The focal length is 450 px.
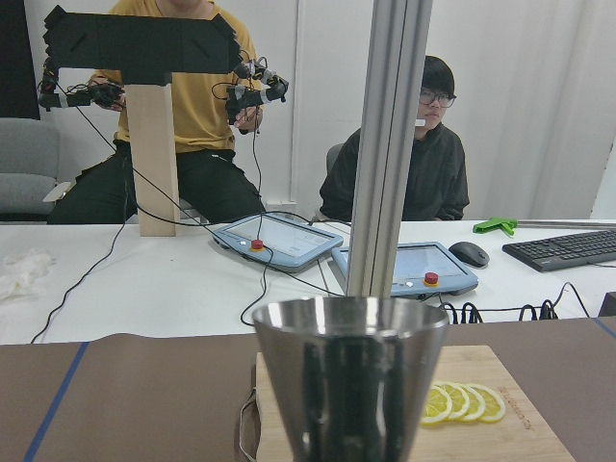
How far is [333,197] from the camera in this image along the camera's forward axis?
168.0cm

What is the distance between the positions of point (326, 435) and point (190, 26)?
101.8cm

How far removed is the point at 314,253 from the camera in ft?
3.575

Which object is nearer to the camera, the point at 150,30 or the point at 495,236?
the point at 150,30

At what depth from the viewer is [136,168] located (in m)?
1.143

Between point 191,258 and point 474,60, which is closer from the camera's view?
point 191,258

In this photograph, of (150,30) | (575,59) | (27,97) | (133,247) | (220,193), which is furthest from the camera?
(575,59)

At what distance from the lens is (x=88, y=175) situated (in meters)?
1.401

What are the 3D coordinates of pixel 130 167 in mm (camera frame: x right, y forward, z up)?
(-566, 1422, 208)

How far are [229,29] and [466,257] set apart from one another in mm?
806

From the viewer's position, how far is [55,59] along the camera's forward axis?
40.30 inches

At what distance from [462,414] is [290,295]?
522 millimetres

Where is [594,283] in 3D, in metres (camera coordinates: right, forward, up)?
(0.697, 1.088, -0.122)

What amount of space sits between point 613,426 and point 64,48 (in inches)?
48.33

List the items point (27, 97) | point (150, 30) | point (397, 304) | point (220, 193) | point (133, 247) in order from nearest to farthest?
1. point (397, 304)
2. point (150, 30)
3. point (133, 247)
4. point (220, 193)
5. point (27, 97)

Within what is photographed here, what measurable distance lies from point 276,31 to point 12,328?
6.247ft

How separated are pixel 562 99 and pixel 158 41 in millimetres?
2309

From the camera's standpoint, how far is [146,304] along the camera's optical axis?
913mm

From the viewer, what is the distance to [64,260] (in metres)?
1.066

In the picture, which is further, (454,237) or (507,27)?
(507,27)

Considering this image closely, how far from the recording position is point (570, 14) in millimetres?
2381

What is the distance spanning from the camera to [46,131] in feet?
6.522

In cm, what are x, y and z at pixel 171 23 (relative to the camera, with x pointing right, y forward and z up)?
(-31.1, 101.7, 47.8)
